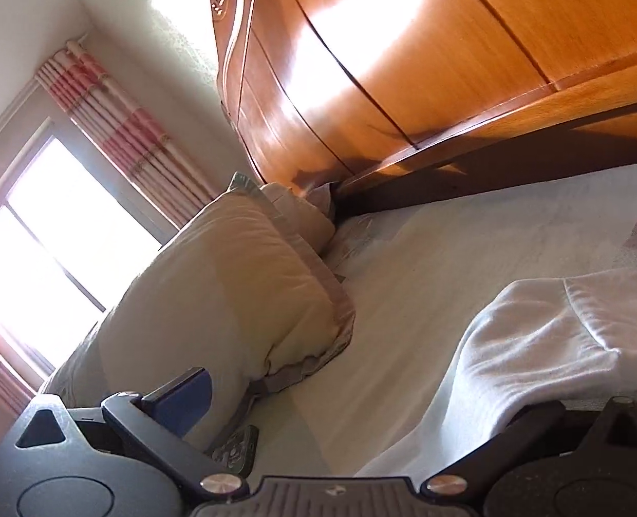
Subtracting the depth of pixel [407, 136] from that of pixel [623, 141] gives -11.2 inches.
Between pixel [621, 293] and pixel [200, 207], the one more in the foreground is pixel [621, 293].
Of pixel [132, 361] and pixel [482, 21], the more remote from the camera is pixel [132, 361].
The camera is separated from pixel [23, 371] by 82.6 inches.
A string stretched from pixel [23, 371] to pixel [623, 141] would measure 125.2 inches.
